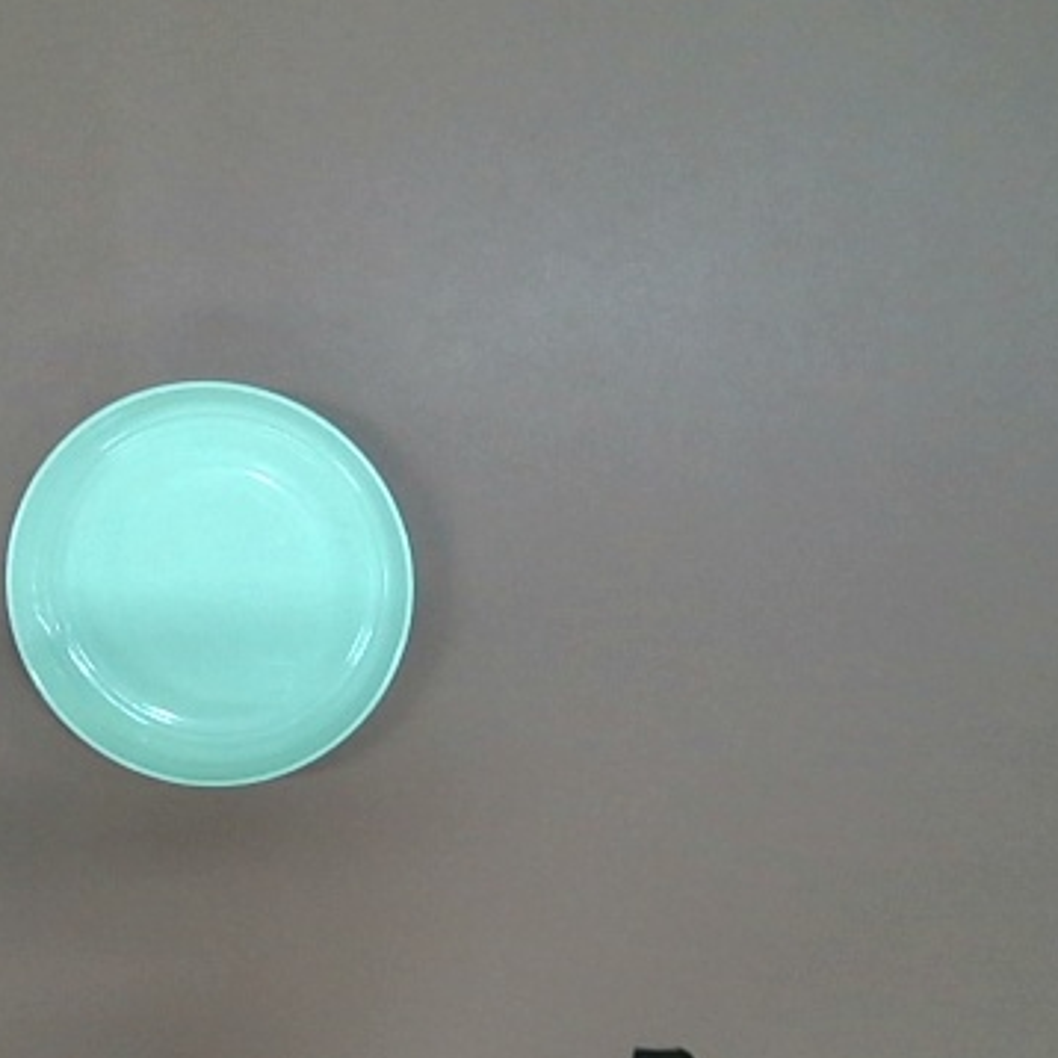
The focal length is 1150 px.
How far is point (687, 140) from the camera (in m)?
0.54
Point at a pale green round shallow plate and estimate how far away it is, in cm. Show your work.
Location: (208, 548)
Endpoints: (7, 583), (412, 583)
Size in pixels = 412 − 7 = 405 px
Real size ≈ 19.7 cm
Distance from the camera = focal length × real size ÷ size in pixels = 1150 × 19.7 ÷ 405 = 55.9 cm
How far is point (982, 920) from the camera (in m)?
0.61
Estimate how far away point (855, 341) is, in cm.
55.5
